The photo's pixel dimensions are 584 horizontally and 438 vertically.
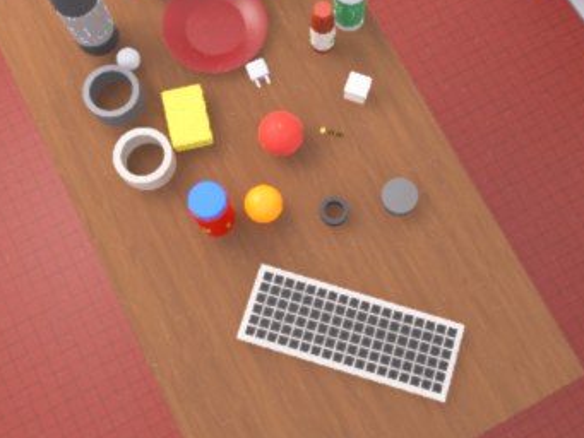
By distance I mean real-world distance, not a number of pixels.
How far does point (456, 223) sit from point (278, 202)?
31.4 centimetres

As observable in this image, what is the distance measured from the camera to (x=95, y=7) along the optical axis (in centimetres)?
137.3

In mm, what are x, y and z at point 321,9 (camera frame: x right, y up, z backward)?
(50, 355, -1374)

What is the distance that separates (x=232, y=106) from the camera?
58.29 inches

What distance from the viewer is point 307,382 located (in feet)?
4.475

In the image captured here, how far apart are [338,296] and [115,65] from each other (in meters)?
0.562

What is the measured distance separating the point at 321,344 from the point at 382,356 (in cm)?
10.4

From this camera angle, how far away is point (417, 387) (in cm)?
134.2

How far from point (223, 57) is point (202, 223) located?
1.136 ft

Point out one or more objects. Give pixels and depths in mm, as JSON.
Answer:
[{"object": "keyboard", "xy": [351, 332], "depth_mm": 1366}, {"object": "sponge", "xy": [187, 118], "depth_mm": 1437}, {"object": "bottle", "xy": [77, 2], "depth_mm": 1328}]

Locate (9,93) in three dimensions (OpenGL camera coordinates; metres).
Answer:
(-0.848, 0.380, -2.519)

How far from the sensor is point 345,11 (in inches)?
56.52

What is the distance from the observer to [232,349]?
1.381 m

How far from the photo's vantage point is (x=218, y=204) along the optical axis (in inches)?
51.07

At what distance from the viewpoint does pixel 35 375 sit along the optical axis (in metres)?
2.322
